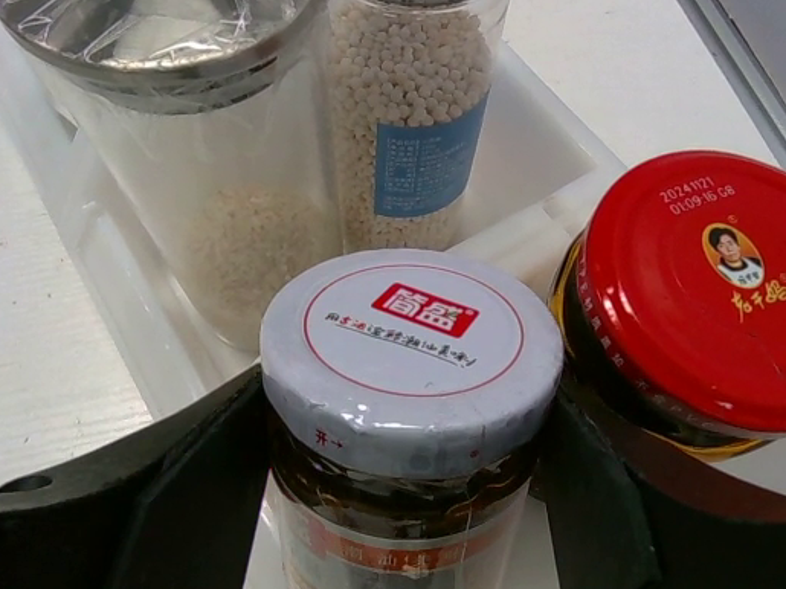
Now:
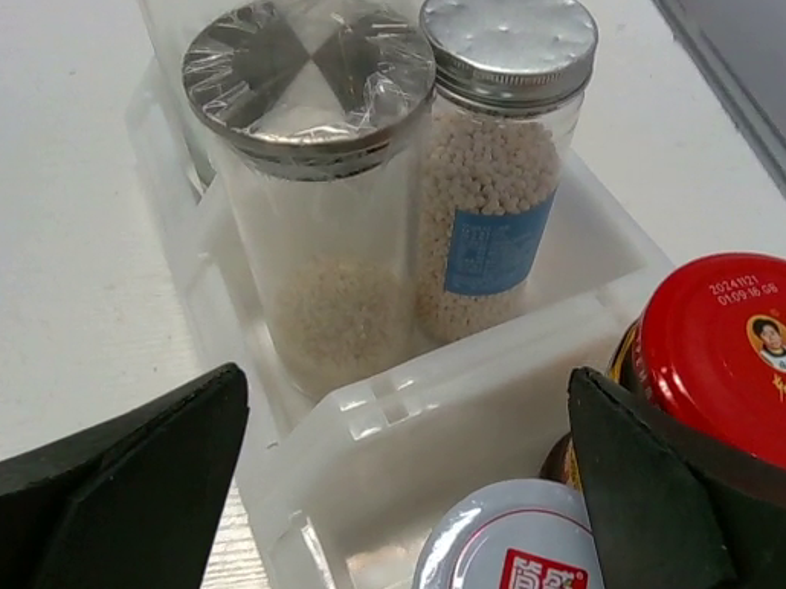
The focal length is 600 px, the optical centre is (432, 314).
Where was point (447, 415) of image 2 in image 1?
hidden
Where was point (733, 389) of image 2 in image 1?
[687, 311]
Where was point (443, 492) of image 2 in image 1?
hidden
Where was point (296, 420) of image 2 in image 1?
[227, 367]
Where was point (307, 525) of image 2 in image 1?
hidden
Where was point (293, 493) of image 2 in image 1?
hidden
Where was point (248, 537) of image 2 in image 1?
hidden
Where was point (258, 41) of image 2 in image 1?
out of view
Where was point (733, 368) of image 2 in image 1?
[687, 286]
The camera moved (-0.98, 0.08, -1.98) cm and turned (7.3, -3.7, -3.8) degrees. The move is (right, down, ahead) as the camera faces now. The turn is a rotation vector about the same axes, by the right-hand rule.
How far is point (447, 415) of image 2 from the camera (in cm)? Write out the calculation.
Same point in image 1: hidden, so can't triangulate
Estimated depth: about 20.5 cm
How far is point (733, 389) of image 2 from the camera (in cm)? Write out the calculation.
Same point in image 1: (687, 311)
Lens distortion: small
Corrected for the turn = (687, 311) rotated by (-7.3, 3.7, 3.8) degrees = (734, 408)
Shift in y = 408 - 389 = 19 px
Pixels from centre = 408 - 314 = 94 px
Depth = (focal length * move down - pixels from centre * move ahead) / shift = (600 * 0.08 - 94 * (-1.98)) / 19 = (48 - (-186.12)) / 19 = 234.12 / 19 = 12.3 cm
